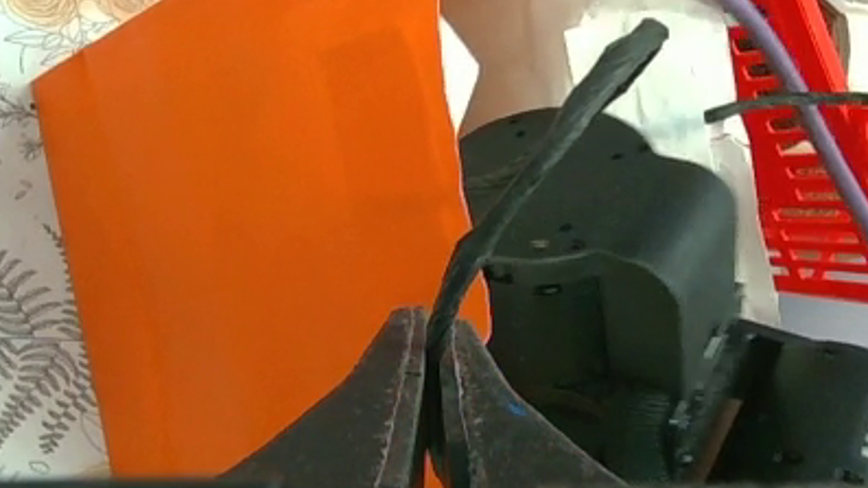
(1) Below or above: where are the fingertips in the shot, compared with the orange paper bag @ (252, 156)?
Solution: In the shot, the fingertips are below the orange paper bag @ (252, 156).
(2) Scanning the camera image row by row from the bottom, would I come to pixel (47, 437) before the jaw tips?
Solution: Yes.
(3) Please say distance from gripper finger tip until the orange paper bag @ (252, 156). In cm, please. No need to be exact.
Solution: I'd put it at 11 centimeters.
